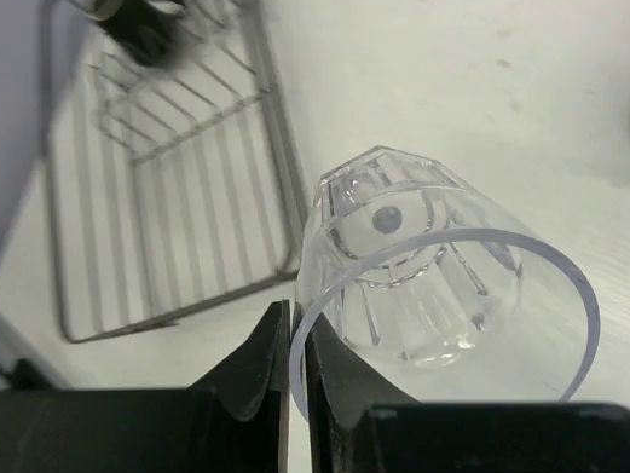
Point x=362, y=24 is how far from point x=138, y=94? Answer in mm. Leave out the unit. 325
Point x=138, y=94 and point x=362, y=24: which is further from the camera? point x=138, y=94
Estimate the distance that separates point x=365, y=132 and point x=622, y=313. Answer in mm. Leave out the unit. 254
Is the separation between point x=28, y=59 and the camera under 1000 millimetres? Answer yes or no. Yes.
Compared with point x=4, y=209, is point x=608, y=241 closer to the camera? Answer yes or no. Yes.
